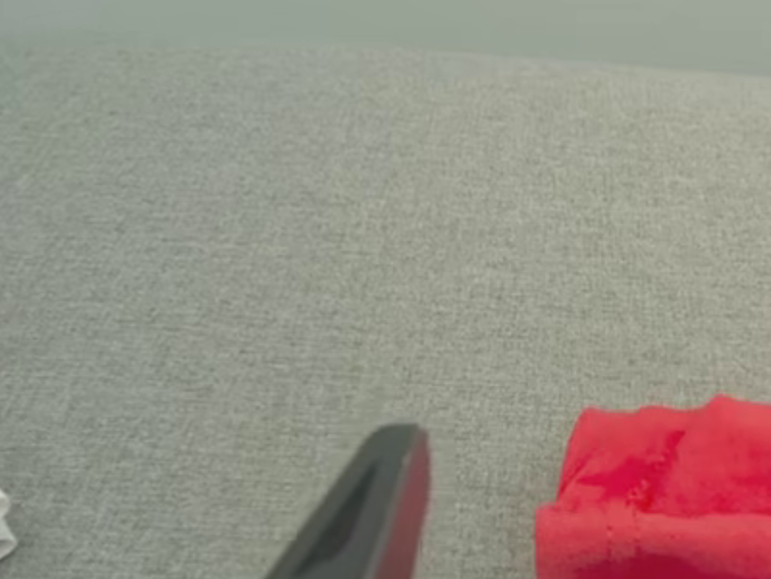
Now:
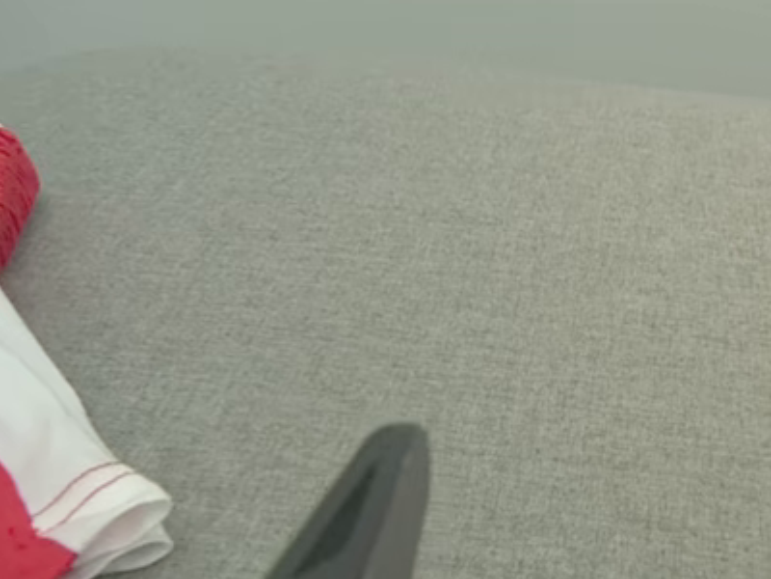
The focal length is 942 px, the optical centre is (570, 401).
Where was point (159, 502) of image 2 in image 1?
out of view
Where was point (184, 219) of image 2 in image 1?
[30, 215]
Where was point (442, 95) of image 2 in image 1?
[297, 75]
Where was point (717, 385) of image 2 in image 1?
[559, 352]
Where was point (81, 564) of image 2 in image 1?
out of view
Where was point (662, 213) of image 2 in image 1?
[512, 186]
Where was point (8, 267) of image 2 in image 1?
out of view
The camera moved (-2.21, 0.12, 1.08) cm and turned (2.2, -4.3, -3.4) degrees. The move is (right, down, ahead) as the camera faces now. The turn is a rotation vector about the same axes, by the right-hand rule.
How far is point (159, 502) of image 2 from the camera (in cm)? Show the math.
Match in image 1: out of view, so can't triangulate
Depth by eye: about 18.9 cm
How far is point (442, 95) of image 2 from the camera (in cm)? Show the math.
Match in image 1: (297, 75)
Lens distortion: small
With the camera's turn undone = (297, 75) rotated by (-2.2, 4.3, 3.4) degrees = (393, 107)
Parallax in x = 393 - 442 = -49 px
Pixels from centre = 393 - 570 = -177 px
Depth = (focal length * move right - pixels from centre * move ahead) / parallax = (942 * (-2.21) - (-177) * 1.08) / (-49) = (-2081.82 - (-191.16)) / (-49) = -1890.66 / (-49) = 38.6 cm
